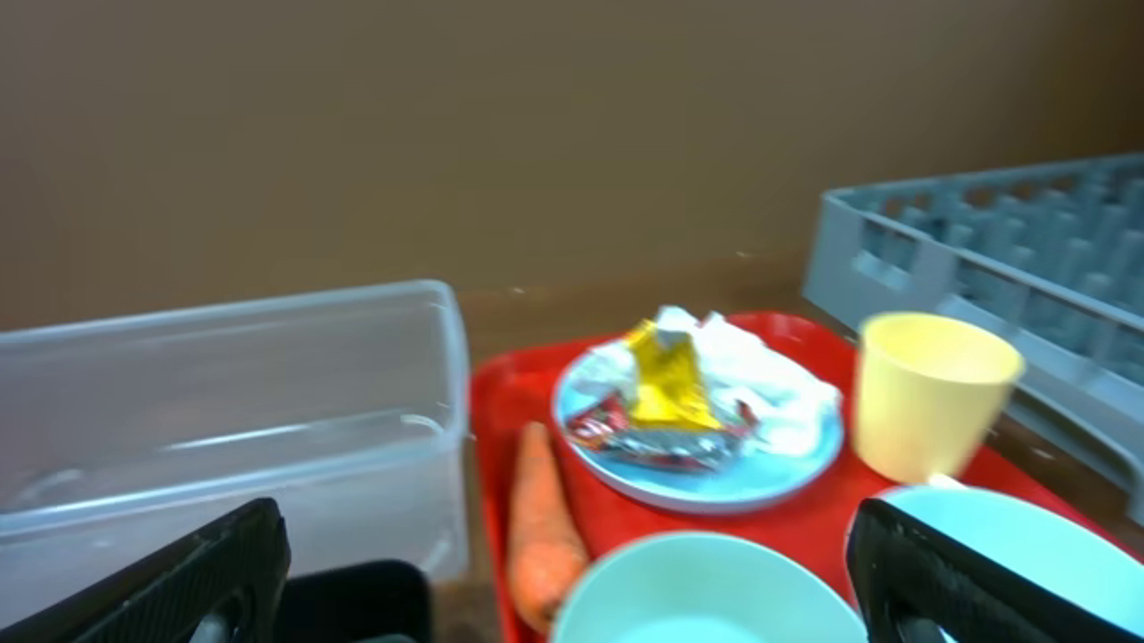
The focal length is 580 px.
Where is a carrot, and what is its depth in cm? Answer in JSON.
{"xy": [546, 545], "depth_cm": 26.6}
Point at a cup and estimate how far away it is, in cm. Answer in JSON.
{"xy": [912, 372], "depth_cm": 30.1}
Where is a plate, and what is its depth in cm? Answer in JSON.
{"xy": [764, 479], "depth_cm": 33.9}
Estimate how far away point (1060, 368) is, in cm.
34.6
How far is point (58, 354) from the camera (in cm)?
35.9
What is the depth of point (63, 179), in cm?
47.6
